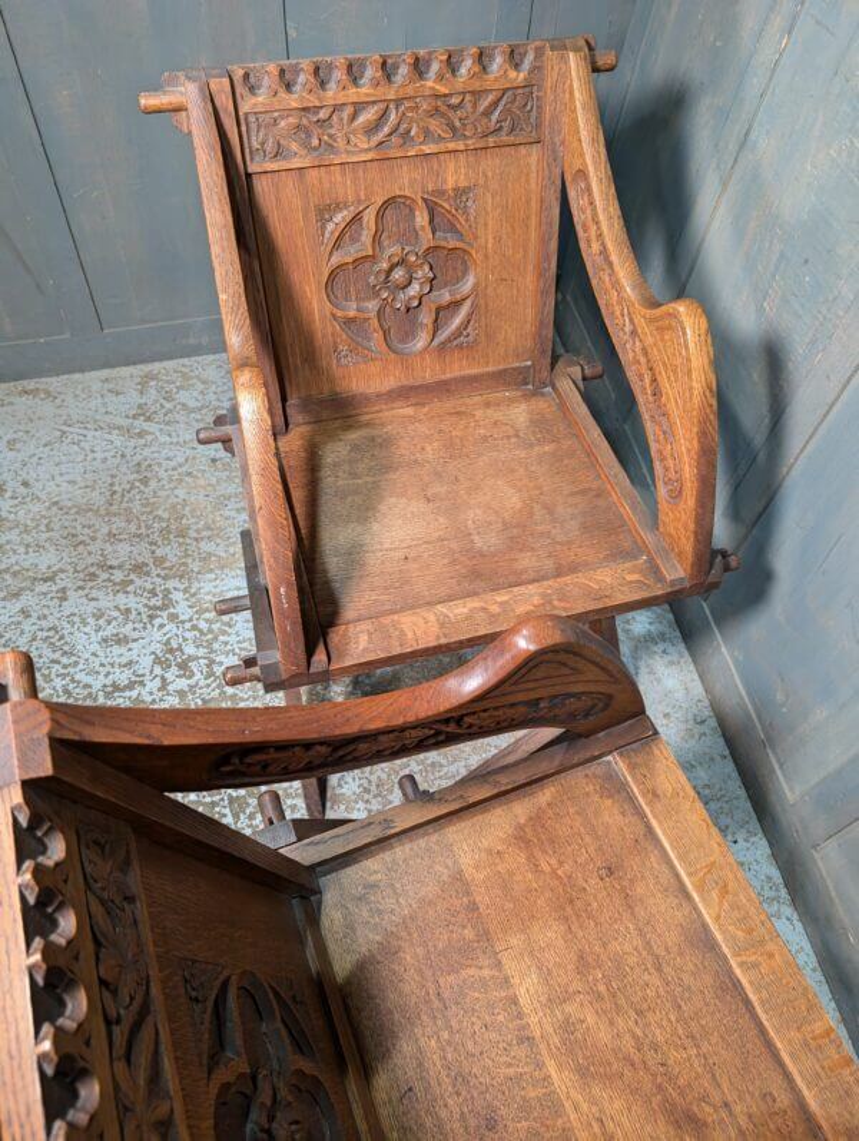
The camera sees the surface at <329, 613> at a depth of 1.59 m.
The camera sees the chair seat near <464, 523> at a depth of 1.70 m.
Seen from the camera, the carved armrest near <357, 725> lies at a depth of 1.22 m.
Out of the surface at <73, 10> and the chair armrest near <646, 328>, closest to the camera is the chair armrest near <646, 328>.
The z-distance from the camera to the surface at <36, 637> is 2.08 m.
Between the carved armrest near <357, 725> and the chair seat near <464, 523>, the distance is 0.54 m.
